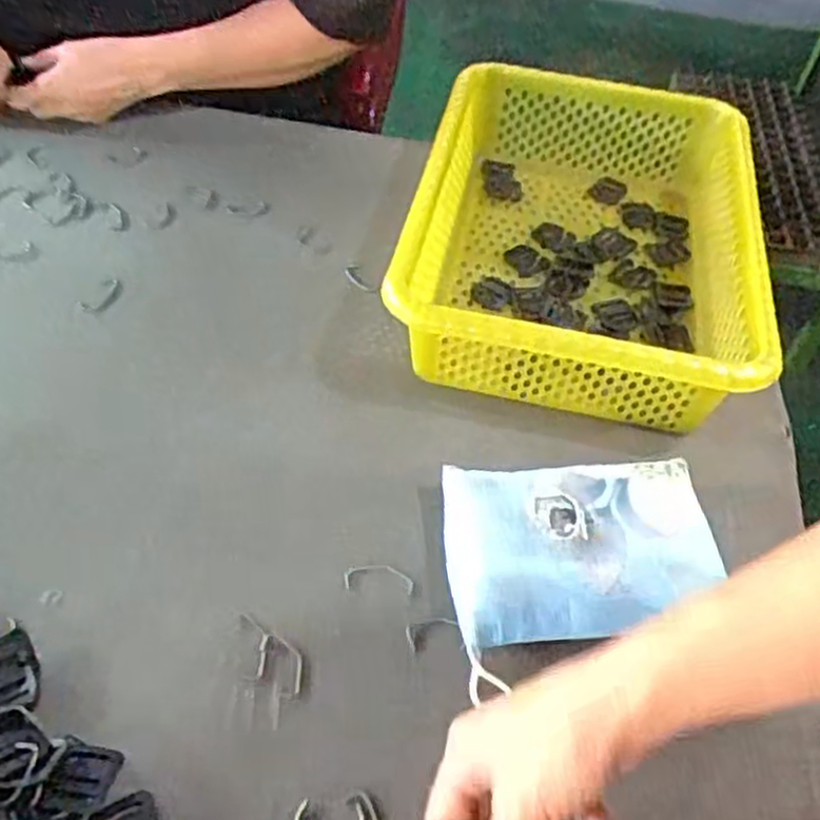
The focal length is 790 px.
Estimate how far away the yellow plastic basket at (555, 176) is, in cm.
62.6
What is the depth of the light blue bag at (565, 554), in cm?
47.6
